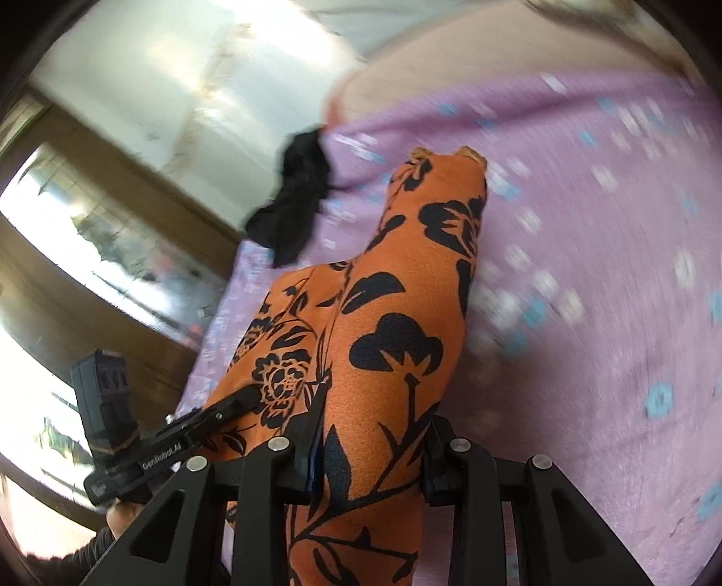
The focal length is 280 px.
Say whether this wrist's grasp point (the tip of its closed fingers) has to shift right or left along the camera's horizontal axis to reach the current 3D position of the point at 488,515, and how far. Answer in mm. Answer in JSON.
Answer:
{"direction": "right", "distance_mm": 27}

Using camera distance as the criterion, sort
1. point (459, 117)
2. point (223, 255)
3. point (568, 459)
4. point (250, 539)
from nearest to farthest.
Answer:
point (250, 539), point (568, 459), point (459, 117), point (223, 255)

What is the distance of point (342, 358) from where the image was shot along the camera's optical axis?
84mm

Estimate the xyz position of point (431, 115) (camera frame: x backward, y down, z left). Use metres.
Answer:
(-0.339, -0.314, -0.102)

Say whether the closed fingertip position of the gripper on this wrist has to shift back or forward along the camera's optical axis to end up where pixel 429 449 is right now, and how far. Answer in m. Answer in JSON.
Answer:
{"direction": "back", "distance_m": 0.052}

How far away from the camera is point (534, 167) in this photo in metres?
0.240

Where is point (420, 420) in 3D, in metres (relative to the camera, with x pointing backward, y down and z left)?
(-0.078, 0.031, -0.016)

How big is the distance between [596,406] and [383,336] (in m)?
0.148

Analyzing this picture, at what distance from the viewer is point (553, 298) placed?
175 mm

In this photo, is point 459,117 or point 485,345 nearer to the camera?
point 485,345

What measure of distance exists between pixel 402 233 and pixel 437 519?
0.582 feet

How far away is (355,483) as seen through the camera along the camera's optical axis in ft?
0.219

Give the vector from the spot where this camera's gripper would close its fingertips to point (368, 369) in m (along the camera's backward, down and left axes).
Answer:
(0.050, -0.021, 0.000)

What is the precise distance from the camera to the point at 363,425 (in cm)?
7.3

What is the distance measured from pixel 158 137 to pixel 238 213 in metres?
0.601

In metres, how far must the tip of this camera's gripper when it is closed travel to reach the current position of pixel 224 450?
0.124

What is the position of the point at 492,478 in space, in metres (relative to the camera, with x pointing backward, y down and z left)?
(-0.059, 0.043, -0.034)

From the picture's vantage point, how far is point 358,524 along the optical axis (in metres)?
0.062

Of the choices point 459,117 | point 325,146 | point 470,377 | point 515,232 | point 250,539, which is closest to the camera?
point 250,539

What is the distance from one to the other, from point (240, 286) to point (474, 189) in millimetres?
742

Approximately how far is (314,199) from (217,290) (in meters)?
0.852

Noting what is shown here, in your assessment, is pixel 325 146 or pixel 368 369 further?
pixel 325 146

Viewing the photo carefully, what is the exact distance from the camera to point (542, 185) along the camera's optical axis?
224 millimetres

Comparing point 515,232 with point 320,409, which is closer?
point 320,409

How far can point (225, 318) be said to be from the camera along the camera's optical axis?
0.715 m

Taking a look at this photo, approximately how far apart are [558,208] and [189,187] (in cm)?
140.0

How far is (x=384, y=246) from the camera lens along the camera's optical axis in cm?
10.5
